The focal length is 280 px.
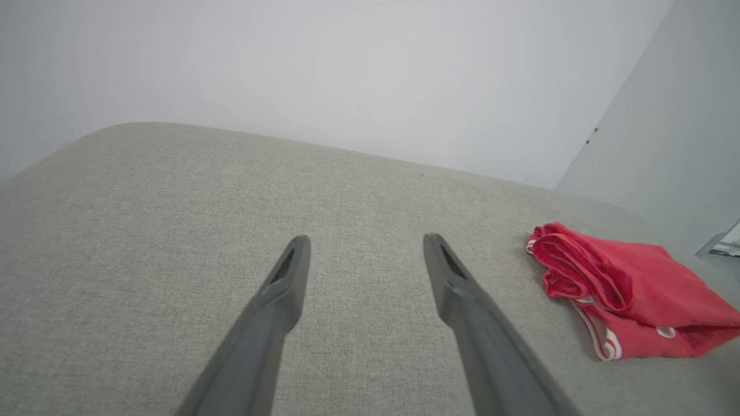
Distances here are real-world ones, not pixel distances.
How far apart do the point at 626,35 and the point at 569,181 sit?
1.267 feet

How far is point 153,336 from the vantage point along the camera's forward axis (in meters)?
0.18

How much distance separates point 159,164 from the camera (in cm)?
34.2

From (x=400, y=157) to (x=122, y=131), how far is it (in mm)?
541

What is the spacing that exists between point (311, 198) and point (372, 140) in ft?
1.26

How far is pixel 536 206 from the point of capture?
458 millimetres

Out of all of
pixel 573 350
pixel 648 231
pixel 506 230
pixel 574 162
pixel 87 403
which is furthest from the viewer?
pixel 574 162

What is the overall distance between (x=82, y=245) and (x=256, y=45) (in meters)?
0.47

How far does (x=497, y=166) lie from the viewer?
2.534 ft

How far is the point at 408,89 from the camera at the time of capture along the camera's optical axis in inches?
24.93

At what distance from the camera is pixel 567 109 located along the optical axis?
0.71 metres

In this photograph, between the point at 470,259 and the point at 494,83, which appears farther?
the point at 494,83

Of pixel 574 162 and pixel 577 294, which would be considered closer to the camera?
pixel 577 294

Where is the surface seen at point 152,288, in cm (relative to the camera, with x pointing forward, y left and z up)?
(20.7, 16.1, -6.8)

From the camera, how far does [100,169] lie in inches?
12.52

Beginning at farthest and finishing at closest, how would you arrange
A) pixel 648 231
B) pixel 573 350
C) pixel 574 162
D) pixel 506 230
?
pixel 574 162 > pixel 648 231 > pixel 506 230 > pixel 573 350

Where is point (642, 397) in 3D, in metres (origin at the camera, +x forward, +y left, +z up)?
(0.230, -0.237, -0.174)

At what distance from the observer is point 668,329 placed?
0.27 meters

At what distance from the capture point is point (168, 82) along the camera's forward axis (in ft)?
1.86

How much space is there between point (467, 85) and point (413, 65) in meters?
0.14

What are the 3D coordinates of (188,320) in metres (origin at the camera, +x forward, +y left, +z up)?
(0.195, 0.126, -0.086)

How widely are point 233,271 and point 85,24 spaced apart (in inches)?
24.58

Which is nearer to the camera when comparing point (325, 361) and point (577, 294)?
point (325, 361)
